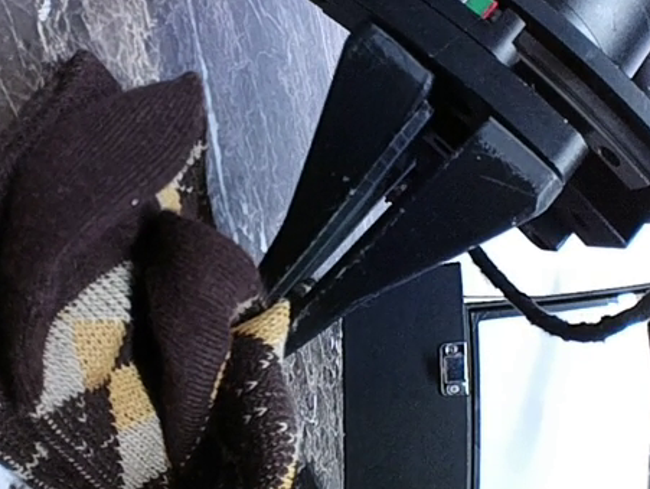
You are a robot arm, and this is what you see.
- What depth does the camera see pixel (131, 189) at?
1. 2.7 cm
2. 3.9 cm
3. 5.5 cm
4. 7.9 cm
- 4
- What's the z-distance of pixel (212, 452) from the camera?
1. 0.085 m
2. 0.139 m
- 1
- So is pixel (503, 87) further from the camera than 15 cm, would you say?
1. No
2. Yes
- 1
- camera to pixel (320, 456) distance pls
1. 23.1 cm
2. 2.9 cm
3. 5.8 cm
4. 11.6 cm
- 1
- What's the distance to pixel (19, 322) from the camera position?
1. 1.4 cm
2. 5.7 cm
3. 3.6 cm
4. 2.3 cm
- 2
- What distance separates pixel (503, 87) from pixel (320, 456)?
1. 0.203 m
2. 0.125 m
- 1
